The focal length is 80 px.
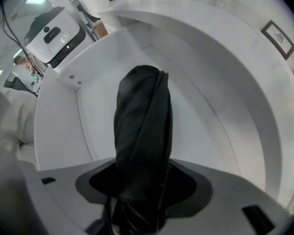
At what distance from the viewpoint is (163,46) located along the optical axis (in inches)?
6.60

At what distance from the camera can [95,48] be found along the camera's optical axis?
14.0cm

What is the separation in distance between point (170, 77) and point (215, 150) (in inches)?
7.04

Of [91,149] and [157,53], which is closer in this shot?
[91,149]

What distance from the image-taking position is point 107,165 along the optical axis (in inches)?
2.88

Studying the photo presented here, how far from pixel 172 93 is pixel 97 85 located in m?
0.195

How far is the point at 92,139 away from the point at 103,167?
125 mm

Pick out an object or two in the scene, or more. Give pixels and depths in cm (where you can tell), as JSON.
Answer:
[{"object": "drawer floor", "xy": [201, 136], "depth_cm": 13.6}, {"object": "umbrella", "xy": [143, 120]}]

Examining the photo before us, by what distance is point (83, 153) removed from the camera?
0.139 meters

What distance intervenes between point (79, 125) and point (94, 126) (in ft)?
0.166

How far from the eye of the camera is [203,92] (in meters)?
0.146

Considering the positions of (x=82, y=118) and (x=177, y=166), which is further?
(x=82, y=118)

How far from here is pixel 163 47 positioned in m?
0.170

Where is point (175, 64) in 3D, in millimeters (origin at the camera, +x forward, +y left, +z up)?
(174, -71, 131)

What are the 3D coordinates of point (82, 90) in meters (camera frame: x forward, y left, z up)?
(0.197, 0.197, 0.084)

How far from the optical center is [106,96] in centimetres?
17.9

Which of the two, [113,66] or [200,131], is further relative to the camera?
[113,66]

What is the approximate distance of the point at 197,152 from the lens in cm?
13.1
